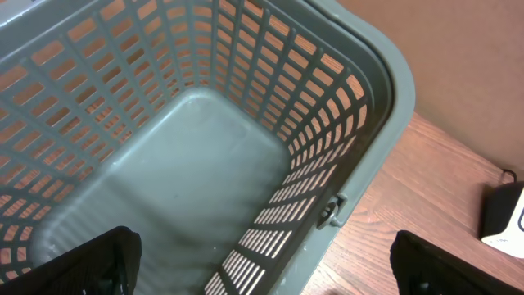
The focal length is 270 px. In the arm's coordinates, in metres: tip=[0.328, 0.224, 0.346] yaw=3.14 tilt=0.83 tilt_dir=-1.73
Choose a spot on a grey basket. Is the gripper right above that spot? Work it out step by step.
Grey basket: at (385, 74)
Where the gripper would land: (223, 246)
Error right in the picture ≈ 0.114 m
Error up in the picture ≈ 0.134 m
Picture right, in the arm's axes = (cos(yaw), sin(yaw)) = (cos(3.14), sin(3.14)) = (-1.000, 0.002)
Picture up, in the arm's axes = (-sin(yaw), cos(yaw)) = (-0.002, -1.000)
Move = error right · picture right + error up · picture up = 0.114 · (-1.000, 0.002) + 0.134 · (-0.002, -1.000) = (-0.114, -0.134) m
New position = tip + move = (0.328, 0.224) + (-0.114, -0.134) = (0.214, 0.090) m
Length of the move = √((-0.114)² + (-0.134)²) = 0.176 m
Lined up (within 0.02 m)? 0.176 ≥ 0.02, so no
